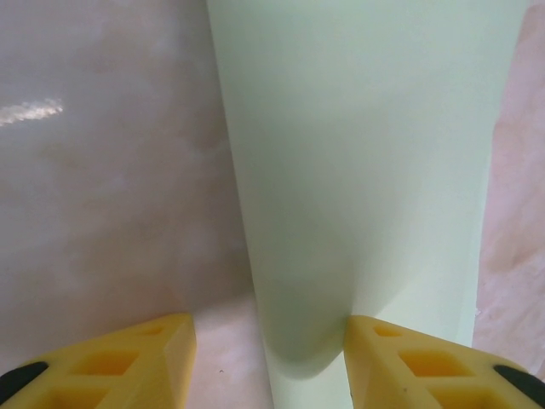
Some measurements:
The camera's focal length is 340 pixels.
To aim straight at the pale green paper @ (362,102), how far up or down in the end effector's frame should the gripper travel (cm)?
5.8 up

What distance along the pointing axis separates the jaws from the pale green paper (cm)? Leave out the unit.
2.1

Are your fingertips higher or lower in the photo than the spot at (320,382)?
higher

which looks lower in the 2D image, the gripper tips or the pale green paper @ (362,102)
the gripper tips

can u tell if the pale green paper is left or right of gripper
right

